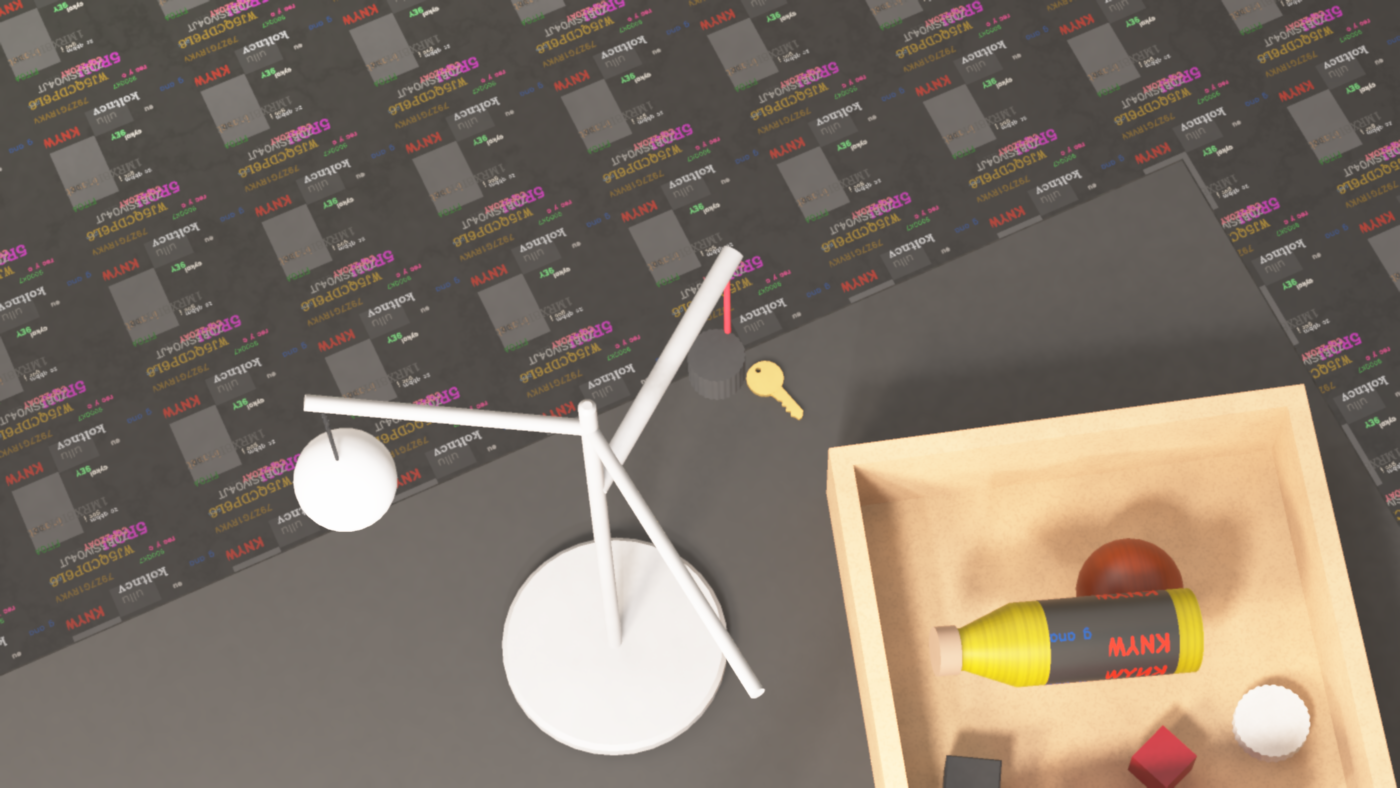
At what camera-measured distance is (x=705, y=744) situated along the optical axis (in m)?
2.113

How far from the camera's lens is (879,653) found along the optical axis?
205.6 cm

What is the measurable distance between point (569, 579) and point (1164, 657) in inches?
14.91

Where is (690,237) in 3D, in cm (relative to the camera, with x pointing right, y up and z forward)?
(-0.9, 14.7, 319.4)

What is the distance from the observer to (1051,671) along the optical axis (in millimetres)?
2025

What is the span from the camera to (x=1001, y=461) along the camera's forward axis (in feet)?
7.003

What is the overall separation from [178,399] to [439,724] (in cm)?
108.4

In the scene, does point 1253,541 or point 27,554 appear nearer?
point 1253,541

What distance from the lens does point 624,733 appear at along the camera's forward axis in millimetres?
2102

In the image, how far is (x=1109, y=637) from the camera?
2025 mm

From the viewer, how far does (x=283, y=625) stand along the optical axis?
2149mm

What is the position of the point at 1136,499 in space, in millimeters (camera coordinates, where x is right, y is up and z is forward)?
(279, -67, 2170)

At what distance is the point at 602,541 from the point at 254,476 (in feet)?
3.957

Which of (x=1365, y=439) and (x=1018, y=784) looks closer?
(x=1018, y=784)

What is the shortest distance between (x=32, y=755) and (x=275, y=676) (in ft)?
0.517

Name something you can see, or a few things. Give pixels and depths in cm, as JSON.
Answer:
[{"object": "cube", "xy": [1162, 760], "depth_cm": 207.2}, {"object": "ball", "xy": [345, 480], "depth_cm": 184.8}]

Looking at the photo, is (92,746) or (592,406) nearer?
(592,406)

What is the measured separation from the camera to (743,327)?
315.7cm
